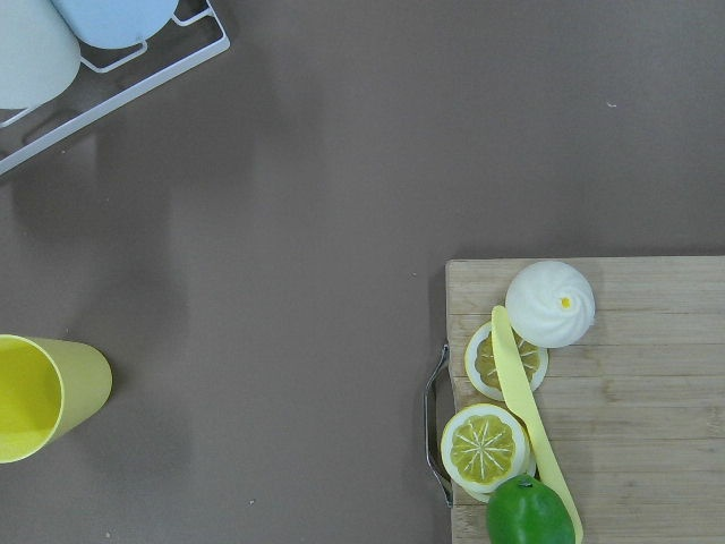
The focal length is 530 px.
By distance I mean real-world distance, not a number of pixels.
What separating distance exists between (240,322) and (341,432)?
11.1cm

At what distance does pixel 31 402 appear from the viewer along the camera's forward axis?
1.235 ft

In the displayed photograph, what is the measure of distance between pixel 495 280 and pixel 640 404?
13.4 cm

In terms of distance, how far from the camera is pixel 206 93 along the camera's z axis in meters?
0.412

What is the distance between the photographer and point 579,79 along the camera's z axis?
1.341ft

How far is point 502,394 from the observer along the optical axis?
0.369 m

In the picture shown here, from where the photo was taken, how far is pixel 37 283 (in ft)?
1.319

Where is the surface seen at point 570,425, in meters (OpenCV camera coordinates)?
(0.147, 0.107, 0.374)

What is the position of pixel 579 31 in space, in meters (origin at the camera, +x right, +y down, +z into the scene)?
(0.169, -0.191, 0.412)

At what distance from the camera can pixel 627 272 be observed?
1.253 ft

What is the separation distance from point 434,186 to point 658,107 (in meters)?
0.185

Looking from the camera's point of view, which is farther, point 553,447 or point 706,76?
point 706,76

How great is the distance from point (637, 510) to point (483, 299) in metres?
0.182

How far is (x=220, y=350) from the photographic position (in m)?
0.396

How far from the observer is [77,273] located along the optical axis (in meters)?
0.402

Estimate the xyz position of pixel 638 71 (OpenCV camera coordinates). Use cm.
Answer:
(21.4, -15.8, 40.8)

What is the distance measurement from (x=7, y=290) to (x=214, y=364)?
170mm

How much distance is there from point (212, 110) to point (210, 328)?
0.169 metres

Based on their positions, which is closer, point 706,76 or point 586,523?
point 586,523

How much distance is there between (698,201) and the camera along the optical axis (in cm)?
40.0

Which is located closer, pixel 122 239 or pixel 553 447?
pixel 553 447
